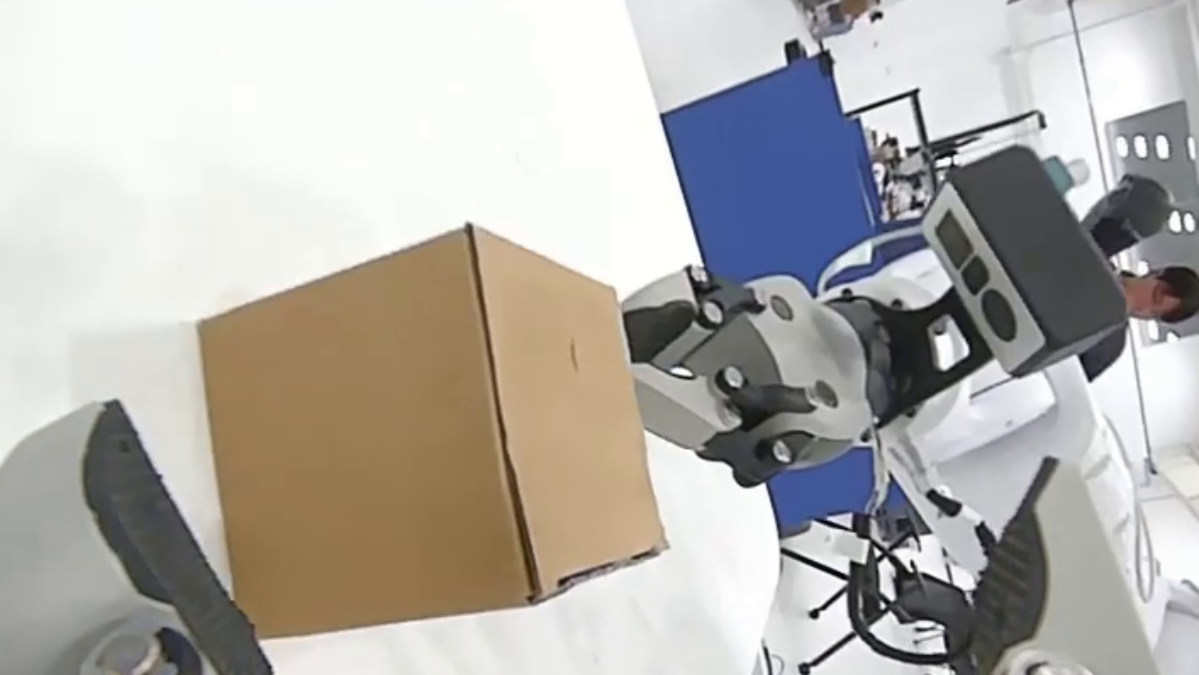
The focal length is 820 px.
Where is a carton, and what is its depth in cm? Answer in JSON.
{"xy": [426, 433], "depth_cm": 17.6}
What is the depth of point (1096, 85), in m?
6.204
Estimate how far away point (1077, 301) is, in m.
0.239
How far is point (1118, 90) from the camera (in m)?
6.172
